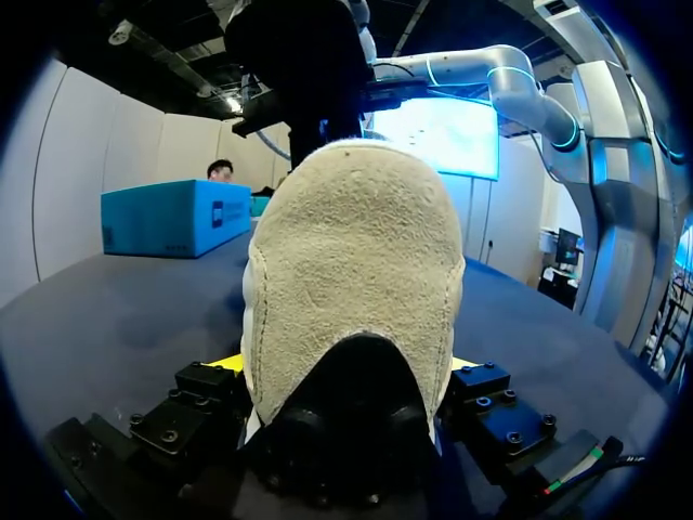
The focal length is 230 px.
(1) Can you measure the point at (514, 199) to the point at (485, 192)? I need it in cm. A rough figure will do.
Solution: 43
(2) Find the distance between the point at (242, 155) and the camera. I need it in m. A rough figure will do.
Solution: 2.28
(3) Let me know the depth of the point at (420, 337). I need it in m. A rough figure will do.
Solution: 0.06
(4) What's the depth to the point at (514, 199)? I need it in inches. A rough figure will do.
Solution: 79
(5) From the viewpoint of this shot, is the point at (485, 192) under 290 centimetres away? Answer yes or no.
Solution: Yes.
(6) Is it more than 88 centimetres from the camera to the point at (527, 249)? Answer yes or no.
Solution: Yes.
